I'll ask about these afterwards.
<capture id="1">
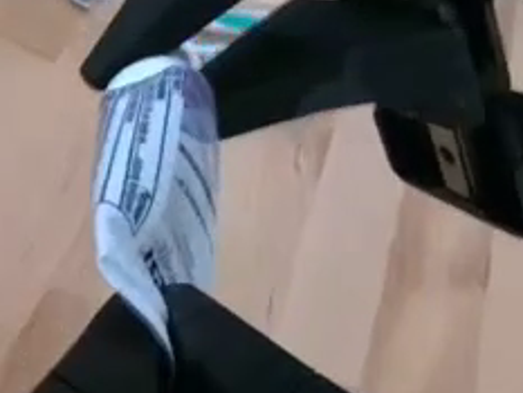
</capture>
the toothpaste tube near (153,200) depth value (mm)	114
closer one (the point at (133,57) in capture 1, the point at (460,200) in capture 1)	point at (133,57) in capture 1
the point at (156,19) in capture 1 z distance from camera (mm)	151
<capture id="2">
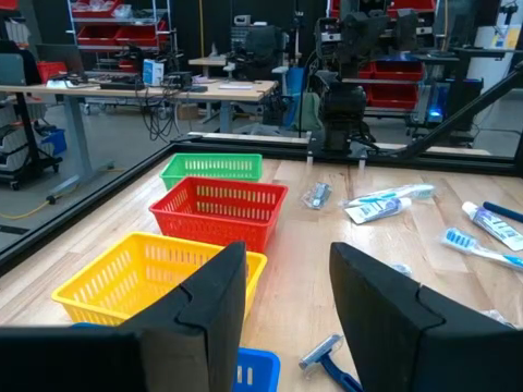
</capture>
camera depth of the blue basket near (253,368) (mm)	220
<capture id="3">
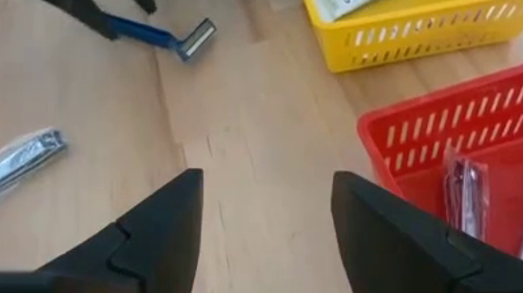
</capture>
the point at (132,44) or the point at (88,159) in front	point at (88,159)
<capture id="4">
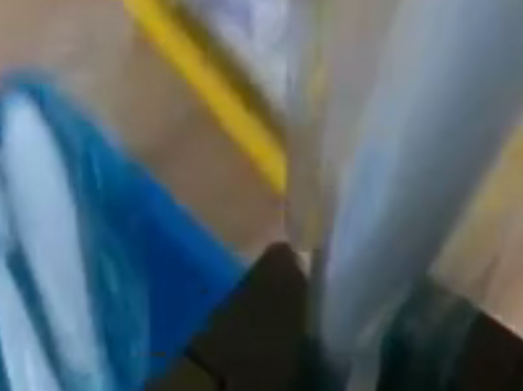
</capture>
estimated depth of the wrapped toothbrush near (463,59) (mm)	61
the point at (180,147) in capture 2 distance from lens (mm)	806
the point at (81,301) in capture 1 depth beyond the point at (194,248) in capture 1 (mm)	159
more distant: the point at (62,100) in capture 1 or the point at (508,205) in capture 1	point at (62,100) in capture 1
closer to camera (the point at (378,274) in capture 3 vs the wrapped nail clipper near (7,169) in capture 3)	point at (378,274) in capture 3
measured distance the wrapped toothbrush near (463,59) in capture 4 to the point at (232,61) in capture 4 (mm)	163
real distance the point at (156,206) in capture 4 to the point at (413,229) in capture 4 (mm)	113
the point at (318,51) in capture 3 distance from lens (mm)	302
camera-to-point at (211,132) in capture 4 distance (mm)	234
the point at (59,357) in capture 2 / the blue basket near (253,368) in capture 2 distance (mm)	207
